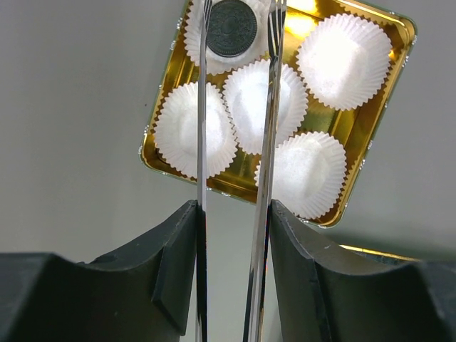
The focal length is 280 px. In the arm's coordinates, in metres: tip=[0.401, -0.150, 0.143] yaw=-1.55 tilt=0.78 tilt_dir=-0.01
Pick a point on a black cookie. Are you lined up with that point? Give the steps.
Black cookie: at (231, 32)
Where the gripper would land if lowered straight down: (231, 184)
Error right in the picture ≈ 0.002 m
Error up in the picture ≈ 0.126 m
Picture right, in the arm's axes = (cos(yaw), sin(yaw)) = (cos(-1.55), sin(-1.55)) = (0.021, -1.000)
Picture up, in the arm's axes = (-sin(yaw), cos(yaw)) = (1.000, 0.021)
Move = error right × picture right + error up × picture up = 0.002 × (0.021, -1.000) + 0.126 × (1.000, 0.021) = (0.126, 0.001) m
Goal = tip + move = (0.401, -0.150) + (0.126, 0.001) = (0.527, -0.149) m
Length of the move = √(0.126² + 0.001²) = 0.126 m
Lined up (within 0.02 m)? 0.126 ≥ 0.02, so no
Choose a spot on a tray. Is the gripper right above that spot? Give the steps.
Tray: at (353, 127)
Where the gripper would land if lowered straight down: (231, 184)
Error right in the picture ≈ 0.109 m
Error up in the picture ≈ 0.049 m
Picture right, in the arm's axes = (cos(yaw), sin(yaw)) = (cos(-1.55), sin(-1.55)) = (0.021, -1.000)
Picture up, in the arm's axes = (-sin(yaw), cos(yaw)) = (1.000, 0.021)
Move = error right × picture right + error up × picture up = 0.109 × (0.021, -1.000) + 0.049 × (1.000, 0.021) = (0.051, -0.108) m
Goal = tip + move = (0.401, -0.150) + (0.051, -0.108) = (0.452, -0.258) m
Length of the move = √(0.051² + (-0.108)²) = 0.119 m
Lined up (within 0.02 m)? 0.119 ≥ 0.02, so no
